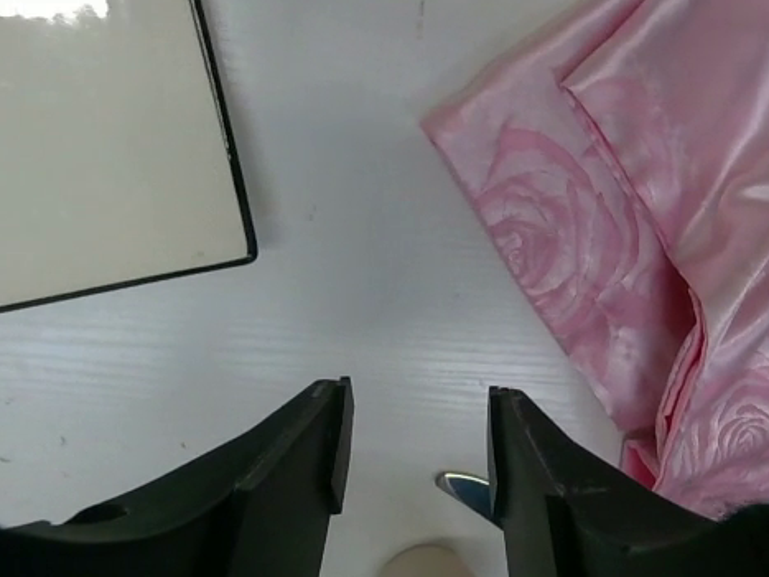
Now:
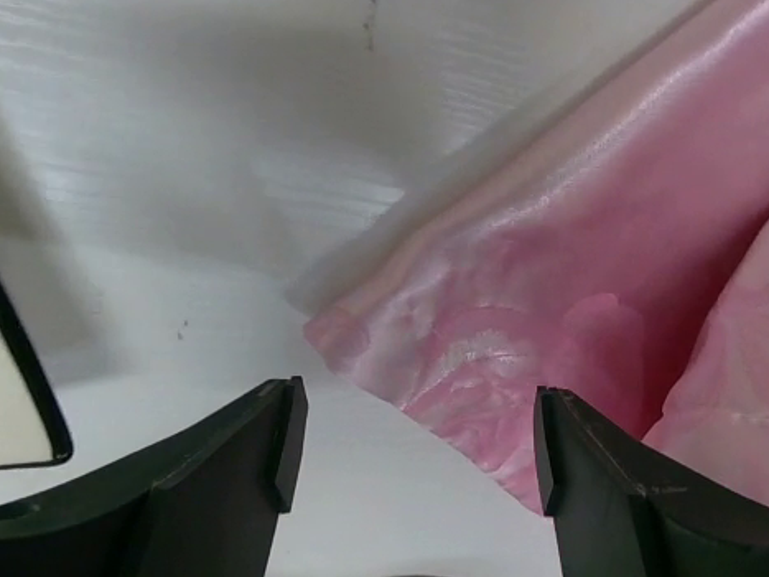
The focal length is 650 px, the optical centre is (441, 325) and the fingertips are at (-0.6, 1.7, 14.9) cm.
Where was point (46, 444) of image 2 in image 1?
[245, 242]
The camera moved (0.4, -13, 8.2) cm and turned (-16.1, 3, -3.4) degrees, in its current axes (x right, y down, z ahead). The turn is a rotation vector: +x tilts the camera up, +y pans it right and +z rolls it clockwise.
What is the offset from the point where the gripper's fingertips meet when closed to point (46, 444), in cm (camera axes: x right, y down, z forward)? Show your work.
In image 1: (245, 242)
Lens distortion: small
Without the rotation = (245, 242) rotated by (16.1, -3, 3.4) degrees = (200, 26)
Disparity in y = 26 - 444 = -418 px
Pixels from centre = 26 - 325 = -299 px
Depth = (focal length · move down - pixels from centre · move ahead) / disparity = (650 · (-13) - (-299) · 8.2) / (-418) = (-8450 - (-2451.8)) / (-418) = -5998.2 / (-418) = 14.3 cm
Right of the camera ≈ -8.8 cm
Down from the camera ≈ 2.7 cm
From the fingertips = (right, down, depth) - fingertips = (-8.8, 2.7, 14.3) - (-0.6, 1.7, 14.9) = (-8.2, 1.0, -0.6) cm
Between the fingers? no
